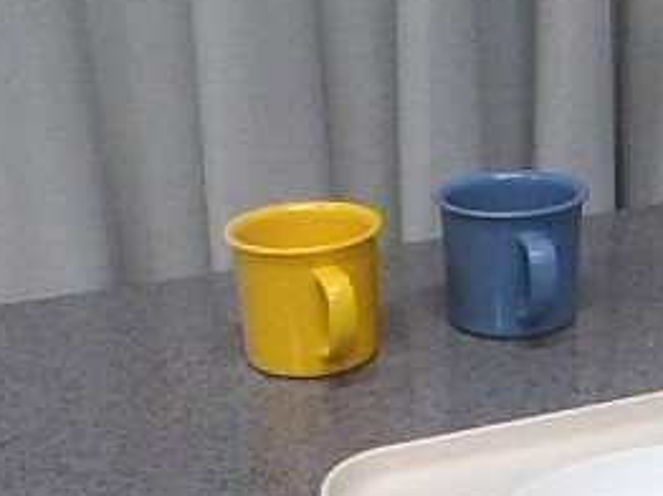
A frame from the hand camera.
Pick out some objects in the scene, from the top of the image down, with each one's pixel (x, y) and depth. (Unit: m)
blue mug: [509, 239]; 0.613 m
yellow mug: [304, 272]; 0.582 m

